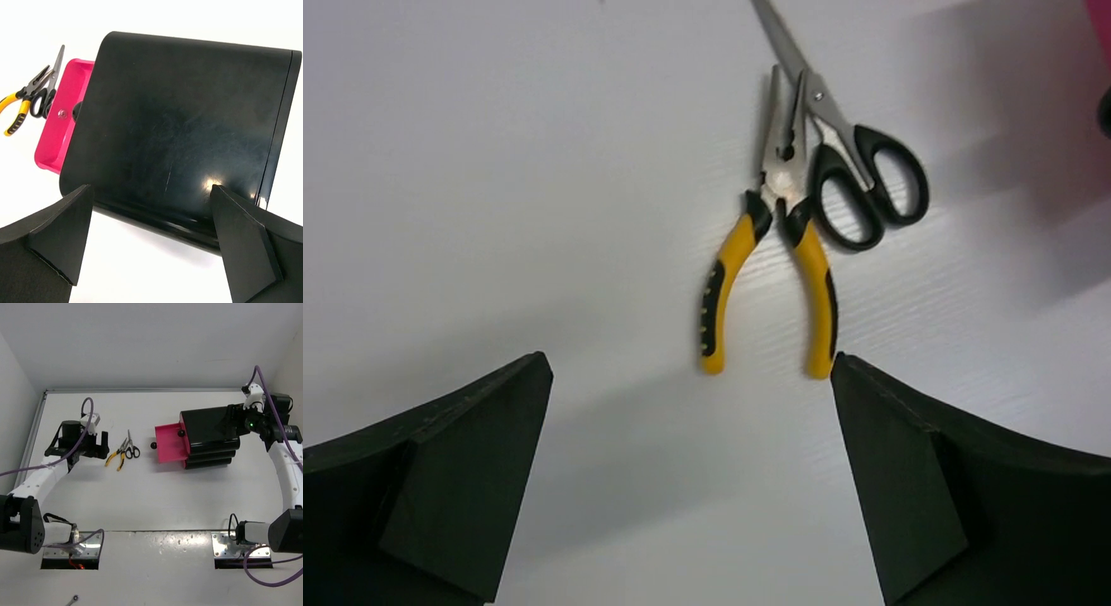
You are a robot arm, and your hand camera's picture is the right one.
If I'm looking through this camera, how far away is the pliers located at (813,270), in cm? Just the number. 25.8
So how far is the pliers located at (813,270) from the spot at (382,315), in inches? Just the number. 8.7
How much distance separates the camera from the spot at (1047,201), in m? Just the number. 0.283
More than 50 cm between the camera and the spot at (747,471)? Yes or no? No.
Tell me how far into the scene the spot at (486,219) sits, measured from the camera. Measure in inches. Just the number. 9.9
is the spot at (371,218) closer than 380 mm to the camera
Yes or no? Yes.
